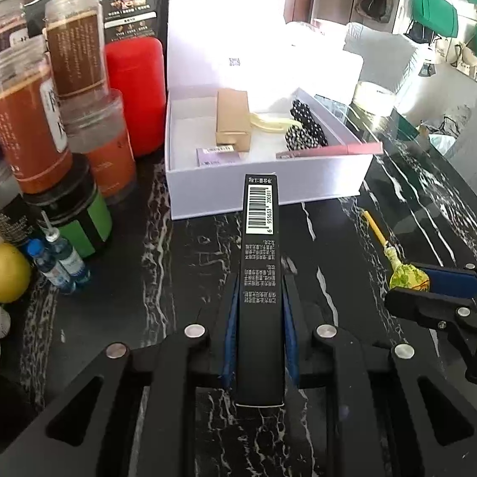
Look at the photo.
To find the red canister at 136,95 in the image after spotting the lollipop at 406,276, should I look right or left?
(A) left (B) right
(A)
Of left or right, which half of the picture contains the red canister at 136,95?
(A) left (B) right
(A)
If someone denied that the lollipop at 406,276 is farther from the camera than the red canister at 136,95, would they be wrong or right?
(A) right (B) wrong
(A)
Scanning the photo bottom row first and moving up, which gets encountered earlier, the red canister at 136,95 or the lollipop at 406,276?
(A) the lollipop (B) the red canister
(A)
